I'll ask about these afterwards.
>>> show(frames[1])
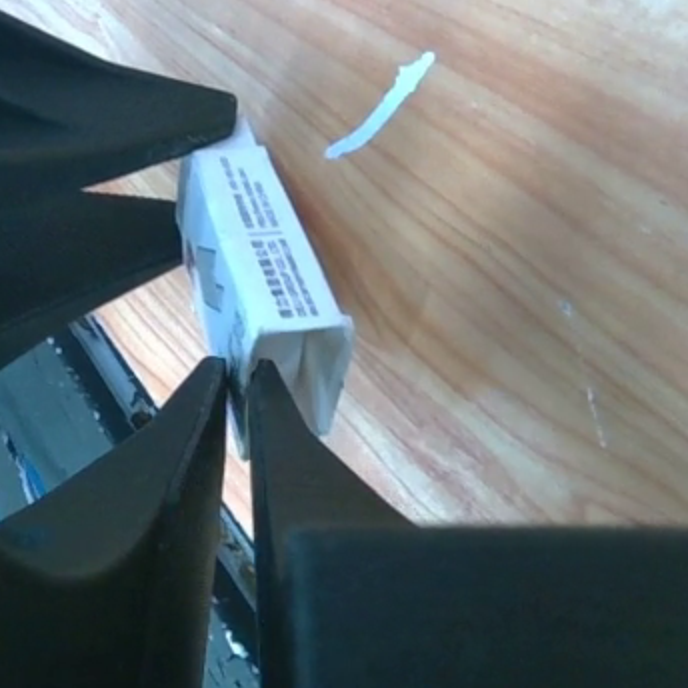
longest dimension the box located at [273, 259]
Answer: ~6.1 cm.
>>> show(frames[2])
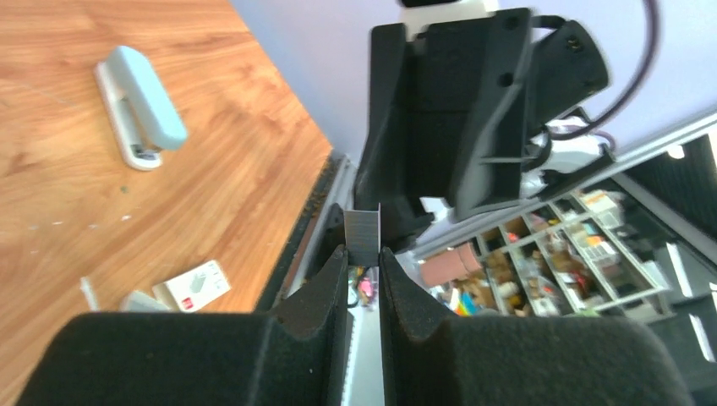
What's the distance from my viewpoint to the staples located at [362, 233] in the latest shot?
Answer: ~13.8 cm.
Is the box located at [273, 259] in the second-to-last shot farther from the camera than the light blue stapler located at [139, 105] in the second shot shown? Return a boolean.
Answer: False
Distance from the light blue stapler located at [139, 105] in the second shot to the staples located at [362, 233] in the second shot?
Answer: ~25.7 cm.
